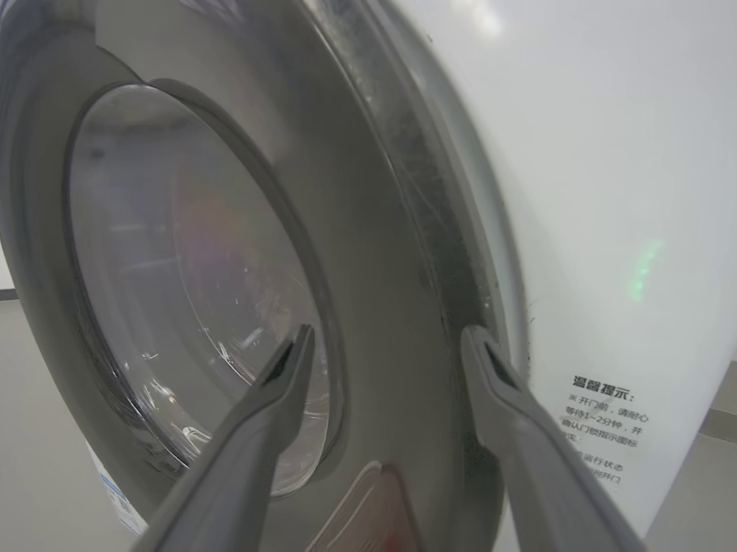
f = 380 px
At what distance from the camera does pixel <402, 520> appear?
16.0 cm.

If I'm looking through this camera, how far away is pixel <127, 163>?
25.8 cm.

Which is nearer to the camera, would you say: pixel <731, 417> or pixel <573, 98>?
Pixel <573, 98>.

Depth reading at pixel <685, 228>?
12.3 cm.

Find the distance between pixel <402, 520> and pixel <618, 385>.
10.6 cm.

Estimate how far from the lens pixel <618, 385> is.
15.0 cm.

